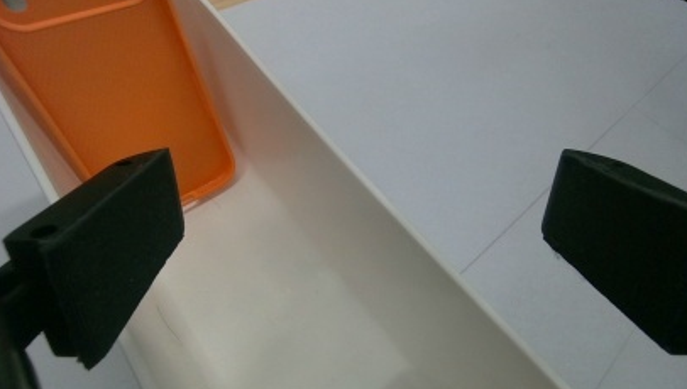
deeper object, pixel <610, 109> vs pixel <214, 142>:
pixel <610, 109>
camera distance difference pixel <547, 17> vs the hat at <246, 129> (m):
hat not found
